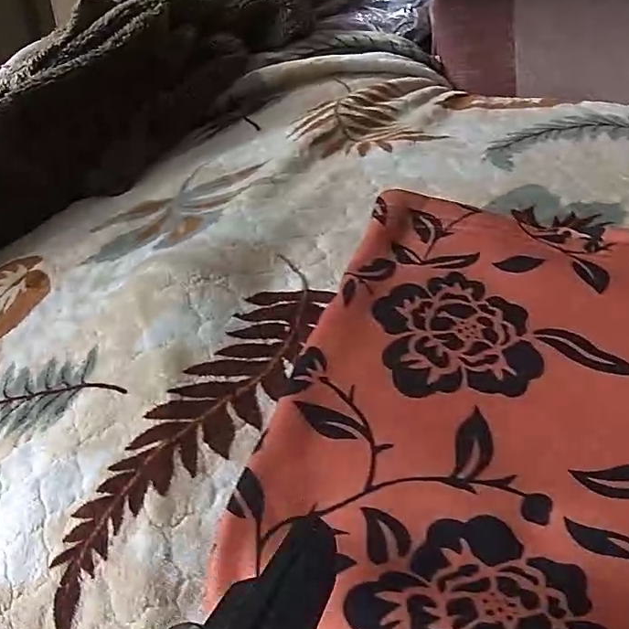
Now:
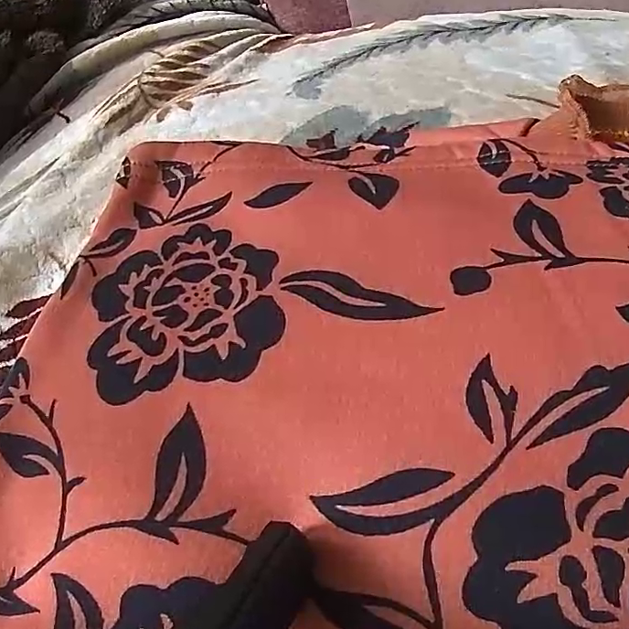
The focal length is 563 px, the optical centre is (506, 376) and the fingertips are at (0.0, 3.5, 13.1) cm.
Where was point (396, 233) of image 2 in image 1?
[613, 313]
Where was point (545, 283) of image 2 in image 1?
out of view
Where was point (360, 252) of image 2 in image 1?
[590, 322]
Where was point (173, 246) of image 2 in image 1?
[436, 285]
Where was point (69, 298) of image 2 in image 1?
[353, 308]
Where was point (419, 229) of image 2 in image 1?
[628, 312]
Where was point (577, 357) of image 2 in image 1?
out of view
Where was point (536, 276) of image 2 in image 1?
out of view
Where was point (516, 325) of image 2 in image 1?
out of view
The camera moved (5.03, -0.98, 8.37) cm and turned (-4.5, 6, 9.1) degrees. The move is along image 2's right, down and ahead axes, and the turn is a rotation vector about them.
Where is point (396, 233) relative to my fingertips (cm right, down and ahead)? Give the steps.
Same point in image 1: (613, 313)
Lens distortion: small
Without the rotation = (613, 313) rotated by (4.5, -6, -9.1) degrees = (539, 257)
Disparity in x = 539 − 396 = 143 px
Pixels from centre = 539 − 506 = 33 px
Depth = (focal length × move right − pixels from centre × move ahead) ÷ disparity = (563 × 5.03 − 33 × 8.37) ÷ 143 = (2831.89 − 276.21) ÷ 143 = 2555.68 ÷ 143 = 17.9 cm
Right of the camera ≈ -3.6 cm
Down from the camera ≈ -4.7 cm
Offset = (right, down, depth) − fingertips = (-3.6, -4.7, 17.9) − (0.0, 3.5, 13.1) = (-3.6, -8.2, 4.8) cm
Between the fingers? no
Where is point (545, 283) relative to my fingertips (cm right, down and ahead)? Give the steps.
Same point in image 1: out of view, so can't triangulate
Depth ≈ 15.3 cm
Right of the camera = (x − centre x) × depth ÷ focal length = (545 − 506) × 15.3 ÷ 563 = 1.1 cm
Down from the camera = (y − centre y) × depth ÷ focal length = (283 − 376) × 15.3 ÷ 563 = -2.5 cm
Offset = (right, down, depth) − fingertips = (1.1, -2.5, 15.3) − (0.0, 3.5, 13.1) = (1.1, -6.0, 2.2) cm
Between the fingers? no
